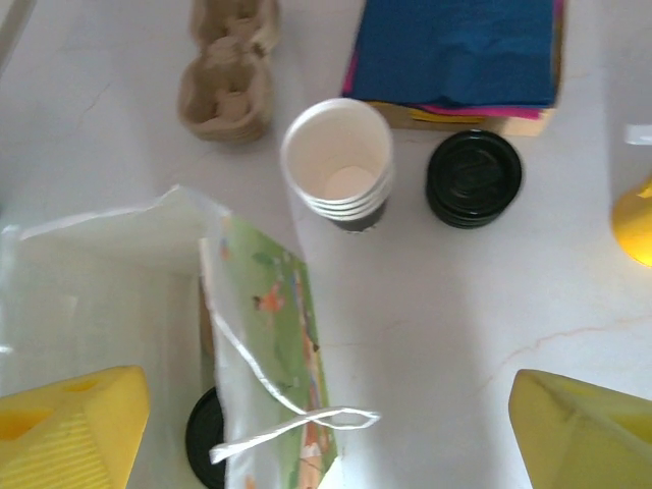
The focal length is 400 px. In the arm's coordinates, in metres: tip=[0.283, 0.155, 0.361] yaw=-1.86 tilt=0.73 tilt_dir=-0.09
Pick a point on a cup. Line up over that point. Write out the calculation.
Cup: at (338, 145)
Going straight down, the gripper lands at: (385, 354)
Gap right in the image ≈ -0.034 m
Gap up in the image ≈ 0.193 m
Image right, in the arm's axes = (cos(yaw), sin(yaw)) = (cos(-1.86), sin(-1.86)) = (-0.285, -0.958)
Image up, in the arm's axes = (-sin(yaw), cos(yaw)) = (0.958, -0.285)
Move = gap right * image right + gap up * image up = -0.034 * (-0.285, -0.958) + 0.193 * (0.958, -0.285) = (0.195, -0.022) m
Target = tip + move = (0.283, 0.155) + (0.195, -0.022) = (0.478, 0.133) m
Length of the move = sqrt(0.195^2 + (-0.022)^2) = 0.196 m
Lined up to begin with (within 0.02 m)? 0.196 >= 0.02, so no
